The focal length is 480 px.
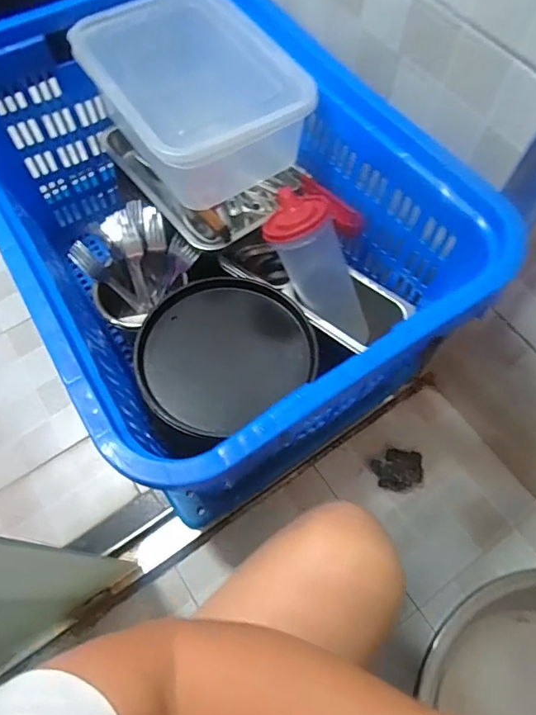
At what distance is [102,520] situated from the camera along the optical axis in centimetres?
84.0

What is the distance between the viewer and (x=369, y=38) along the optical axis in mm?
650

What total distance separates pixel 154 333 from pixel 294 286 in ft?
0.66

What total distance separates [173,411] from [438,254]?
37.6 cm

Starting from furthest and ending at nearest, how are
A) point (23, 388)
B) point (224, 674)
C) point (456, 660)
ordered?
point (23, 388), point (456, 660), point (224, 674)

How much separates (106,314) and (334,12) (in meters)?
0.55

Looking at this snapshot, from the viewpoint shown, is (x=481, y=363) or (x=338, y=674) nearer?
(x=338, y=674)

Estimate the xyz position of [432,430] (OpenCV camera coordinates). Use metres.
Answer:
(0.316, 0.141, 0.936)

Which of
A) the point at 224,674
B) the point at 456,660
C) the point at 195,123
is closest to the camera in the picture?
the point at 224,674

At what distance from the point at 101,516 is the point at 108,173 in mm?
611

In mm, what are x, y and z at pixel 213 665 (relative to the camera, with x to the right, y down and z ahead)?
(-34, 190, 296)

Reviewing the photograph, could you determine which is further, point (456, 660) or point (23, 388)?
point (23, 388)

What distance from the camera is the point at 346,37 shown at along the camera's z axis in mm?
691

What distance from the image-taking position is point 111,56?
0.63 meters

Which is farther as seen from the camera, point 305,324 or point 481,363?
point 481,363

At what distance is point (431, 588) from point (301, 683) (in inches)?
22.97

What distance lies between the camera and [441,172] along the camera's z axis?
54.2cm

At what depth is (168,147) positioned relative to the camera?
22.17 inches

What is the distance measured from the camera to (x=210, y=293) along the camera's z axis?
677 millimetres

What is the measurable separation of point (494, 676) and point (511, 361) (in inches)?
19.12

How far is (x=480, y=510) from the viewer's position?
86.9 cm

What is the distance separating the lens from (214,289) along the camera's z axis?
2.228ft

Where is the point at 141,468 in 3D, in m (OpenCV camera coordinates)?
(-0.100, 0.088, 0.378)
